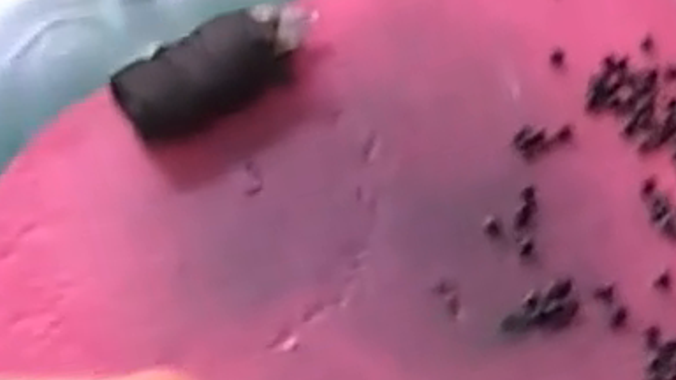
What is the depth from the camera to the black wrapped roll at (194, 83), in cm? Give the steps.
Edge pixels: (124, 117), (302, 20)
True span parallel to the image plane ~ 6.8 cm
Apparent span = sqrt((302 - 124)**2 + (117 - 20)**2) = 203 px
Focal length ~ 1150 px
Depth = focal length * true span / apparent span = 1150 * 6.8 / 203 = 38.5 cm
